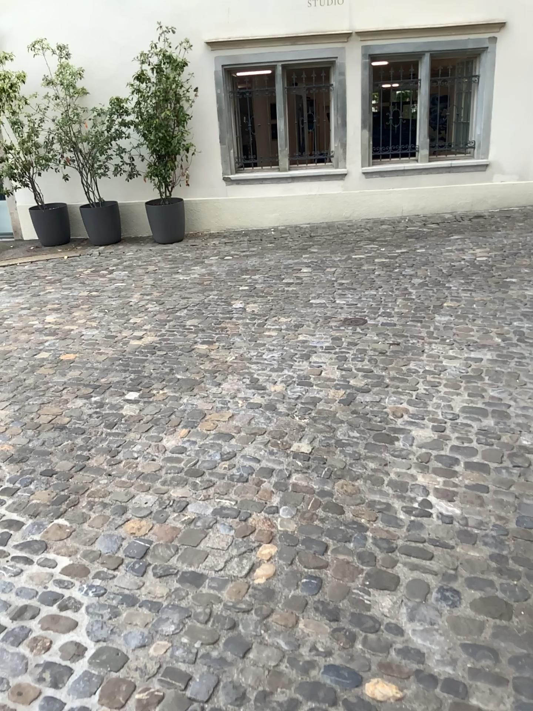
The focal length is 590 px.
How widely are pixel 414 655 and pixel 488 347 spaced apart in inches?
97.2

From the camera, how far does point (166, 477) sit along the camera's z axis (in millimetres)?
2736

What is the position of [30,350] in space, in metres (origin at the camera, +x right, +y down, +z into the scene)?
(-1.81, 0.02, 4.53)

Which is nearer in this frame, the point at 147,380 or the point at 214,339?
the point at 147,380

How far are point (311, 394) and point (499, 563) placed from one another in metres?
1.50

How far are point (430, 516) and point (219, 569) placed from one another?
873 mm

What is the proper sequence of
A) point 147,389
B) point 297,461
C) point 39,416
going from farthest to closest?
point 147,389
point 39,416
point 297,461

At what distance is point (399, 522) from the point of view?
2348 mm

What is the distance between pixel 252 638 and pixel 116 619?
47 centimetres

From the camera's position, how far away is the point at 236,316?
4.81m

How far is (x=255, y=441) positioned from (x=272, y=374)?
2.58 feet

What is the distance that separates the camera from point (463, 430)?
2945mm

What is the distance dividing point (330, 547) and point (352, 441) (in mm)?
767

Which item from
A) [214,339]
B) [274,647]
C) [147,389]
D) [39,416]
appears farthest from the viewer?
[214,339]

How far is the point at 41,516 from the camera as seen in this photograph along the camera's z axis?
100.0 inches

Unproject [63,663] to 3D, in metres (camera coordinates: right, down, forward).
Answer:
(-0.62, 0.97, 1.80)

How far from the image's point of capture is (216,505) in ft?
8.24

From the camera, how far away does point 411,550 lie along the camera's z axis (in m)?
2.20

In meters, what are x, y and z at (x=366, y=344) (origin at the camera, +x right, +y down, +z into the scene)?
(0.69, -0.02, 4.02)

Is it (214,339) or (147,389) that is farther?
(214,339)

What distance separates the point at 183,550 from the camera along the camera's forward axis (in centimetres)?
226

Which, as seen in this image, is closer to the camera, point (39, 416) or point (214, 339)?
point (39, 416)

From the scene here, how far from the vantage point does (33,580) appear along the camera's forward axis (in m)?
2.16
